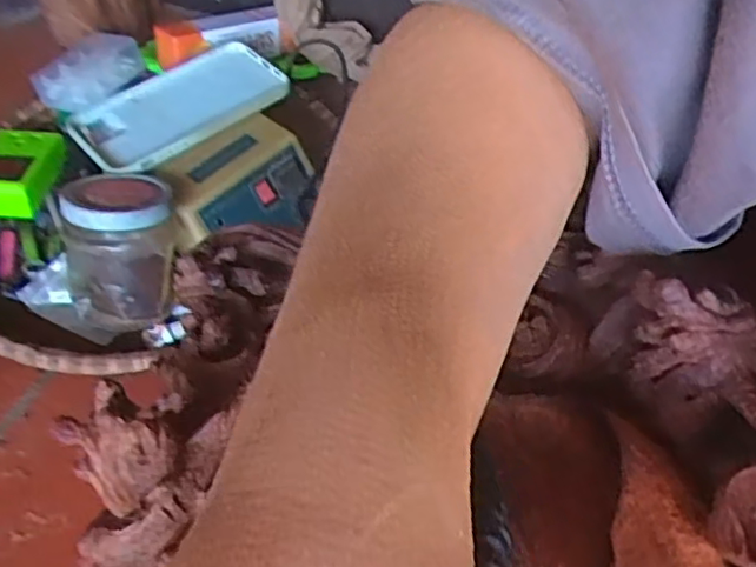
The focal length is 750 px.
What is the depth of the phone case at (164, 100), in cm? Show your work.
Opposite edges: (85, 153), (272, 63)
Real size ≈ 15.7 cm
Size in the image = sqrt((272 - 85)^2 + (153 - 63)^2) = 208 px
Distance from the camera = focal length * real size / size in the image = 750 * 15.7 / 208 = 56.6 cm
